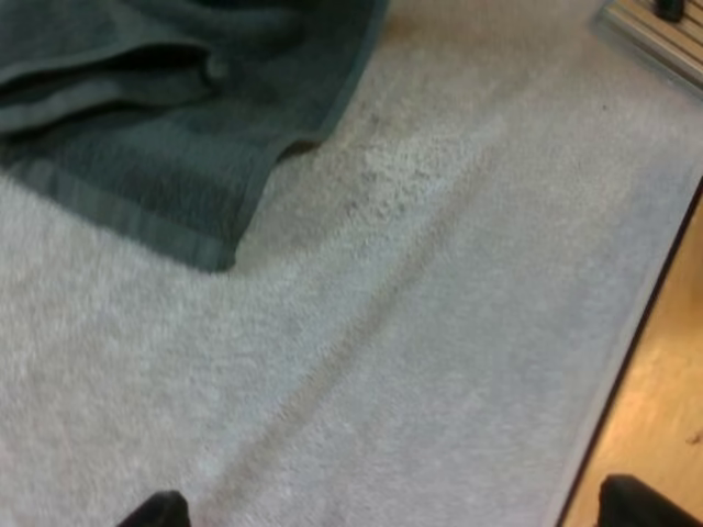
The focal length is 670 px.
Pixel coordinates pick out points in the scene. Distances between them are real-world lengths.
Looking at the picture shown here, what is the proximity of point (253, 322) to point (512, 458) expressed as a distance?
0.14 m

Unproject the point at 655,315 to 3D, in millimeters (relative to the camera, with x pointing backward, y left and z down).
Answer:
(-389, -167, 23)

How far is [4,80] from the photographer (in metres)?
0.33

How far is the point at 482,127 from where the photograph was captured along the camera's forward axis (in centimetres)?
41.6

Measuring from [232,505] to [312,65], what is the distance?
0.805 ft

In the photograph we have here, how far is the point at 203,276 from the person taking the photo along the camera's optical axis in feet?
1.09

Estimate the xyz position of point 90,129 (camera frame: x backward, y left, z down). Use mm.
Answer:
(-345, 141, -75)

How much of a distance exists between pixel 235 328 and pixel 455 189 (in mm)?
154

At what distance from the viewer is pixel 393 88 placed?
0.41 meters

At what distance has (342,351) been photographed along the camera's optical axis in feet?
1.10

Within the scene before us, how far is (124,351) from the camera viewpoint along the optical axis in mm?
311

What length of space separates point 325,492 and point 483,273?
0.482 feet

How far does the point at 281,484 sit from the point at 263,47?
245 mm

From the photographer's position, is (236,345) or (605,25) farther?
(605,25)

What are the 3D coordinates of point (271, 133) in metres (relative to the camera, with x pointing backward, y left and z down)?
(-0.368, 0.052, -0.078)

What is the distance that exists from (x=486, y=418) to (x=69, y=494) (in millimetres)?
195

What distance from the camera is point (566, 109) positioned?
0.44 metres

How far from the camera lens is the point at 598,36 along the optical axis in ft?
1.56

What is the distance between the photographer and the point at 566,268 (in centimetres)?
38.9

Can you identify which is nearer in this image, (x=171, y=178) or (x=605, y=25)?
(x=171, y=178)
